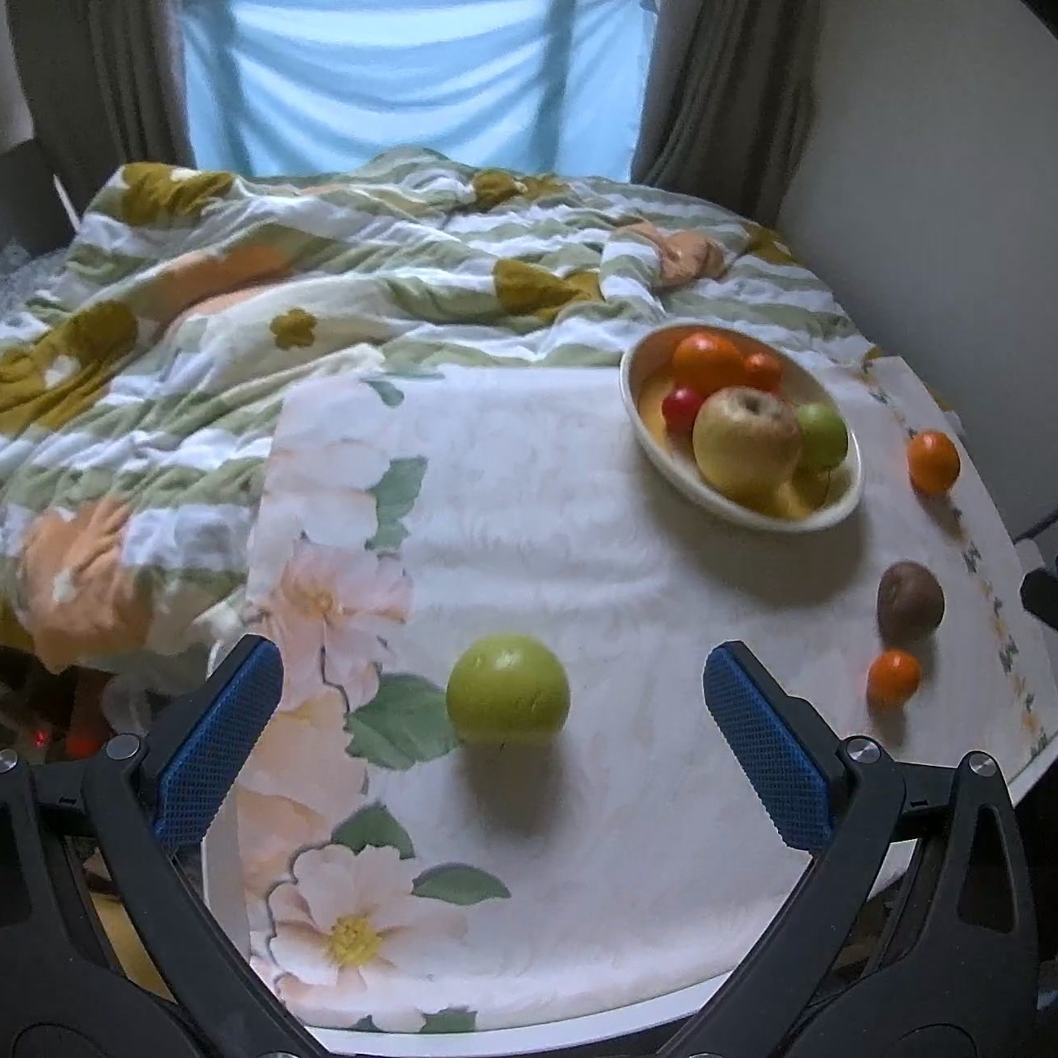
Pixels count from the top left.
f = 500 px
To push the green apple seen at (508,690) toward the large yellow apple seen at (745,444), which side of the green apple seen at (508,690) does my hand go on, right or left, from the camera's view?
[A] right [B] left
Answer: B
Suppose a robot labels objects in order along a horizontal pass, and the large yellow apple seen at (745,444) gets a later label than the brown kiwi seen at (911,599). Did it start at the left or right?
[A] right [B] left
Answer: A
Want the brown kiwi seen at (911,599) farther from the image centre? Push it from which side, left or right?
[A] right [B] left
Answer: B
